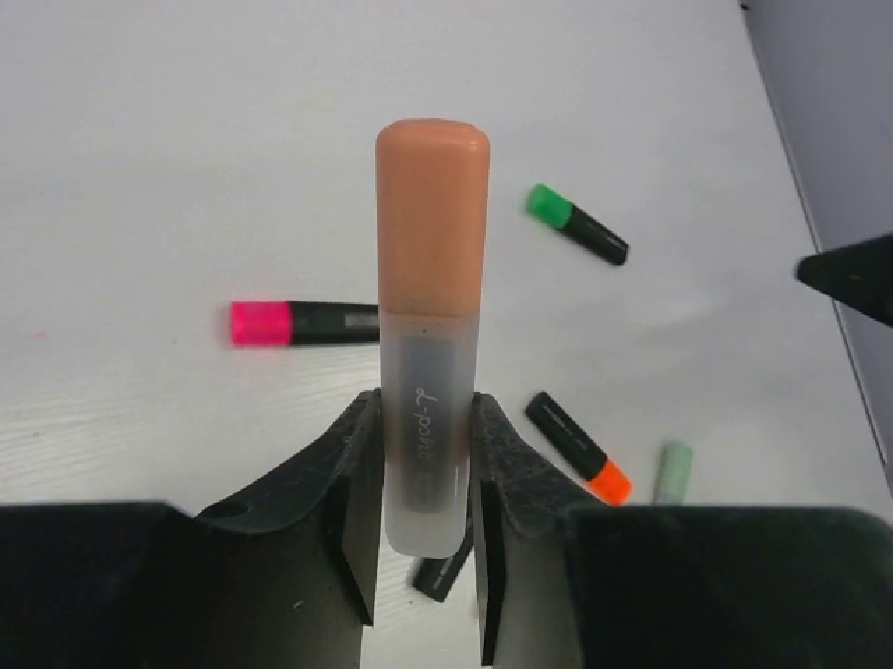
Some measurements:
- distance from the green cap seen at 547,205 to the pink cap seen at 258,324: 248 mm
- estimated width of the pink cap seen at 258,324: 34 mm
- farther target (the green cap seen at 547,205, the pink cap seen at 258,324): the green cap
